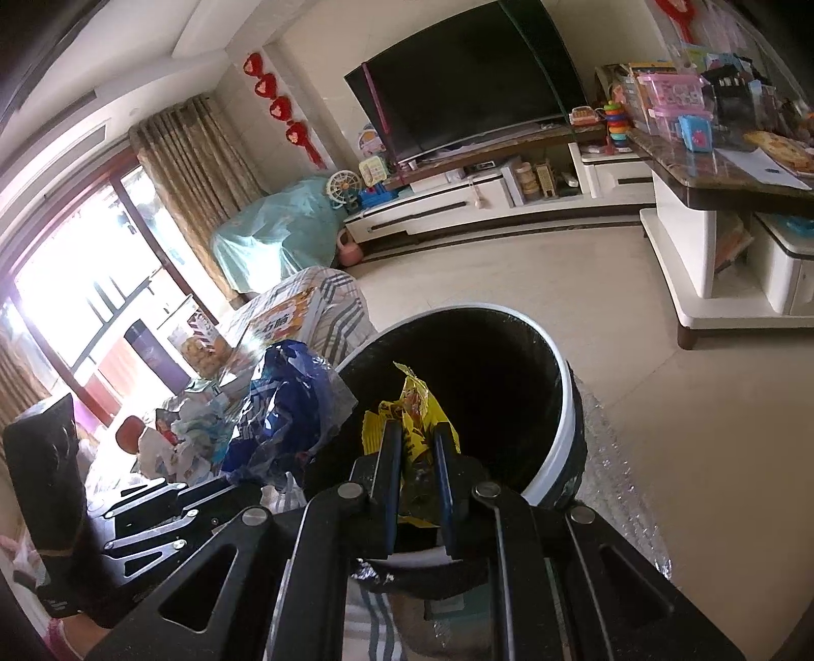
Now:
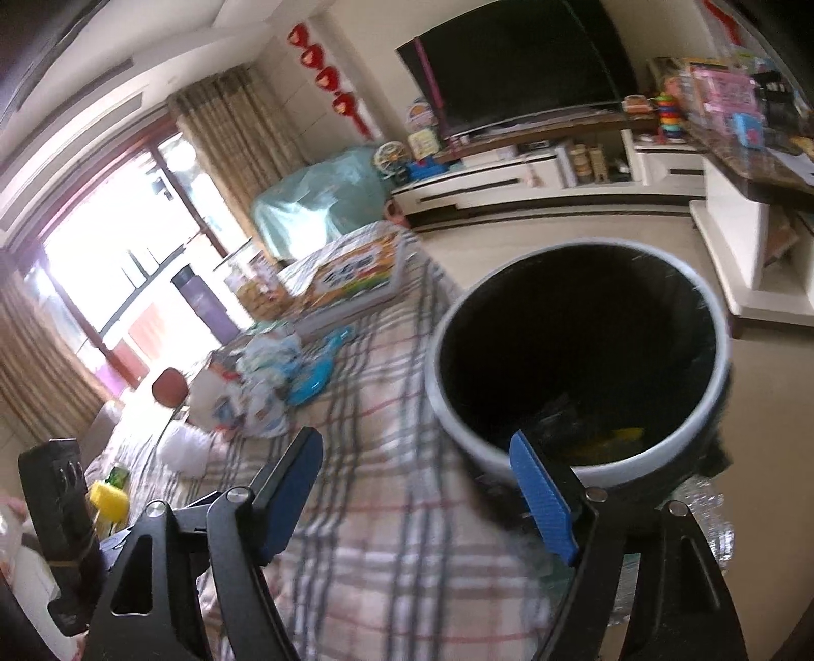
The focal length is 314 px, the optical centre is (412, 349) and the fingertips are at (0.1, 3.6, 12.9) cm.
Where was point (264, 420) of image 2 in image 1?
[191, 477]
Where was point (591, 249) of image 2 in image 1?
[466, 313]
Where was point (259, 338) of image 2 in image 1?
[190, 400]
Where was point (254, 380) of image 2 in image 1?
[184, 442]
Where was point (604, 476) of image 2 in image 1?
[411, 564]
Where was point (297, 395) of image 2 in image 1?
[217, 456]
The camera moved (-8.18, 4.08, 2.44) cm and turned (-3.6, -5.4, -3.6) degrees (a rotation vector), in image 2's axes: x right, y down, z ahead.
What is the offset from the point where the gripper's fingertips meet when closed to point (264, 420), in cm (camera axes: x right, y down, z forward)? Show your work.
Same point in image 1: (191, 477)
Lens distortion: too large to triangulate
Depth by eye ≈ 25.1 cm
Right of the camera ≈ -13.2 cm
Down from the camera ≈ 6.3 cm
Offset = (right, down, depth) − fingertips = (-13.2, 6.3, 25.1) − (0.1, 3.6, 12.9) = (-13.3, 2.7, 12.2) cm
Between the fingers? no
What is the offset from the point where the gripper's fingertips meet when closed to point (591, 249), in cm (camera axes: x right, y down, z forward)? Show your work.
Same point in image 1: (466, 313)
Lens distortion: too large to triangulate
Depth by eye ≈ 22.2 cm
Right of the camera ≈ 14.9 cm
Down from the camera ≈ -8.3 cm
Offset = (right, down, depth) − fingertips = (14.9, -8.3, 22.2) − (0.1, 3.6, 12.9) = (14.8, -11.9, 9.3) cm
Between the fingers? no
